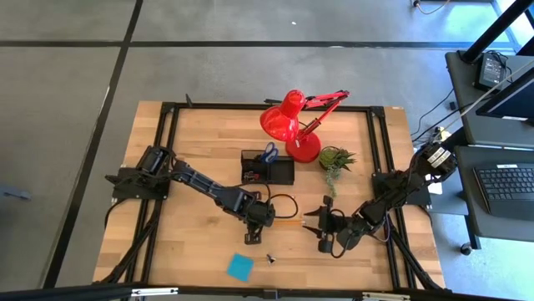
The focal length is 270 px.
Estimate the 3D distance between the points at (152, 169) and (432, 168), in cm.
72.7
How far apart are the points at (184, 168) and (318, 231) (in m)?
0.482
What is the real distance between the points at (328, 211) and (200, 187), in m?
0.448
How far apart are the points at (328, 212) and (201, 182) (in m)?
0.449
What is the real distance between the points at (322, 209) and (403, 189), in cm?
28.4
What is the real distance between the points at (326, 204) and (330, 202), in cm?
1.7
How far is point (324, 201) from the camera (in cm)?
90.2
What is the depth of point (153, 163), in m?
0.686
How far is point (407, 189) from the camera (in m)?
0.697
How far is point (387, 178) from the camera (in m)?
0.939
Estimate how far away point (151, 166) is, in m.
0.682
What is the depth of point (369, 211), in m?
0.800
